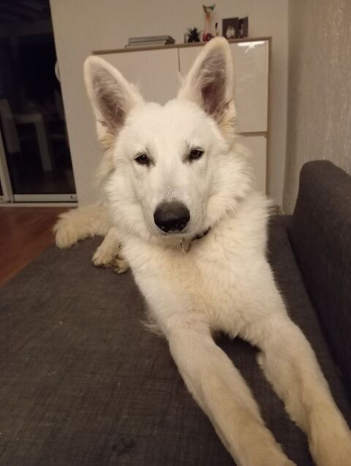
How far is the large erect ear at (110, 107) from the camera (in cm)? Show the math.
Edge pixels: (89, 56), (111, 146)
Real size ≈ 14.3 cm
Size in the image = √((111 − 89)² + (146 − 56)²) = 93 px
Focal length ≈ 380 px
Depth = focal length × real size / size in the image = 380 × 14.3 / 93 = 58.4 cm
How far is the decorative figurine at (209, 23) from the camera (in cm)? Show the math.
Edge pixels: (208, 5), (207, 41)
Real size ≈ 25.6 cm
Size in the image = √((208 − 207)² + (41 − 5)²) = 36 px
Depth = focal length × real size / size in the image = 380 × 25.6 / 36 = 270.2 cm
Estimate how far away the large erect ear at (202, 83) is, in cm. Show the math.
Edge pixels: (222, 37), (227, 141)
Real size ≈ 16.0 cm
Size in the image = √((227 − 222)² + (141 − 37)²) = 104 px
Depth = focal length × real size / size in the image = 380 × 16.0 / 104 = 58.5 cm
